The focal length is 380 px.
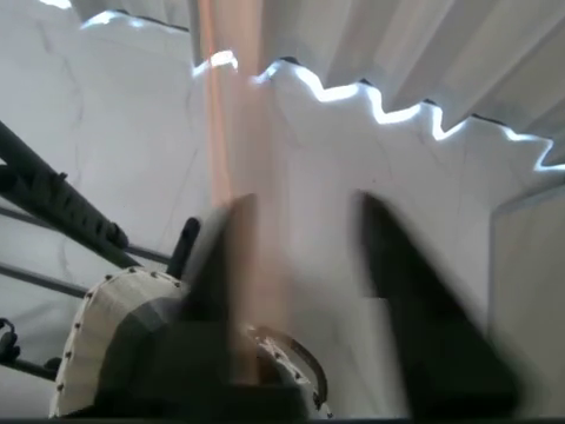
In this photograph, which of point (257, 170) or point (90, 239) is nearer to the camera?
point (90, 239)

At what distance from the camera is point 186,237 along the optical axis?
3.326ft

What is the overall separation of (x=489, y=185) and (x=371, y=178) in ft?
1.23

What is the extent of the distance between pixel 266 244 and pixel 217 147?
0.32 meters

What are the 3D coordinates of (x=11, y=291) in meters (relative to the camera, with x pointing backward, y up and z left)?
(-0.939, -0.202, 0.691)

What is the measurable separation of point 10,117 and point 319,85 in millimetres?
928

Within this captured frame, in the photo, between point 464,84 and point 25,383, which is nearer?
point 25,383

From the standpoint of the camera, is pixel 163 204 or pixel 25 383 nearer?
pixel 25 383

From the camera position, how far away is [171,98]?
114.8cm

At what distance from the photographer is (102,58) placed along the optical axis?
45.31 inches

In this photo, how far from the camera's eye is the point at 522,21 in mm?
826

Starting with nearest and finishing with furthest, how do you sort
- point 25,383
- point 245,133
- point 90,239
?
point 90,239, point 25,383, point 245,133

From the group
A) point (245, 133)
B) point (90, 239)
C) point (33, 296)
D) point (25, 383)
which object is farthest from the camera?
point (245, 133)

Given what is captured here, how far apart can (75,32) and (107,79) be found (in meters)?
0.20

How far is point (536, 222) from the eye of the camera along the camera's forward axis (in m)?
1.05

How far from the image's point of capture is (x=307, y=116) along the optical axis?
118.7 cm

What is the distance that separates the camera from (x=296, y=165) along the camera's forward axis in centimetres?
114.1

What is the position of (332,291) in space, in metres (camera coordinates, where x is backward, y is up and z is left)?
(-1.056, -0.219, -0.135)

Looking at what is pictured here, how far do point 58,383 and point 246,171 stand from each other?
733 mm

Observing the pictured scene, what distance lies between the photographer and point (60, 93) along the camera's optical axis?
43.58 inches

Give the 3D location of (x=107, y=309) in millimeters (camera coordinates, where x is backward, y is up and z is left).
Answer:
(-605, -157, 284)

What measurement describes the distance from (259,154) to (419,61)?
0.50 m

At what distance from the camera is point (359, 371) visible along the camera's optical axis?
100.7 cm
